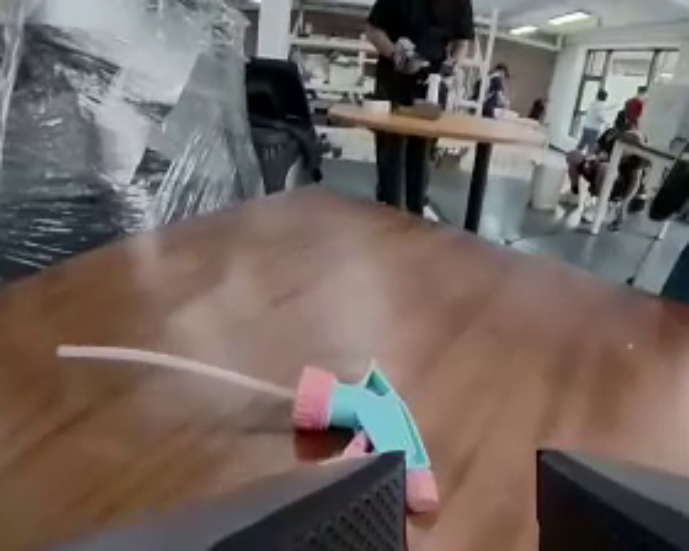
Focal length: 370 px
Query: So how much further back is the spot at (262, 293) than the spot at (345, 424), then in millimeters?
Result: About 123 millimeters
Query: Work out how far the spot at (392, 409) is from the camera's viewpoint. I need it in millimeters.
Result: About 181 millimeters
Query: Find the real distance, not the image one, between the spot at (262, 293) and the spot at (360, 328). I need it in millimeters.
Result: About 90 millimeters
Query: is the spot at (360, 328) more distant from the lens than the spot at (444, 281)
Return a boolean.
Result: False
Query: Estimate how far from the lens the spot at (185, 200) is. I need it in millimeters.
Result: About 591 millimeters
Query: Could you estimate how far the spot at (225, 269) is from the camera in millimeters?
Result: About 343 millimeters
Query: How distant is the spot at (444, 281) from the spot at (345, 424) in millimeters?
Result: About 180 millimeters
